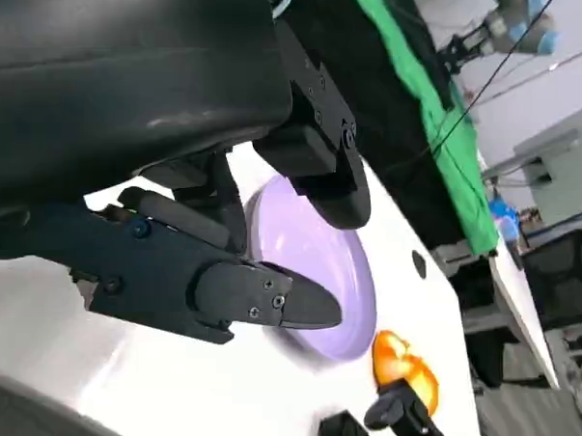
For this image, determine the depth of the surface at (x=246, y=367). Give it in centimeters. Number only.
28.6
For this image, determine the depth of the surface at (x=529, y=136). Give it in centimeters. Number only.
208.5
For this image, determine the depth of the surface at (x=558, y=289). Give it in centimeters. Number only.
188.6
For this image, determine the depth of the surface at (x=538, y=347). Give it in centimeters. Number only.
121.9
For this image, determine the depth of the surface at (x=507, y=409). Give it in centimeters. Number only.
298.7
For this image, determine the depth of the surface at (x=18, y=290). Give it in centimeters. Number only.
18.8
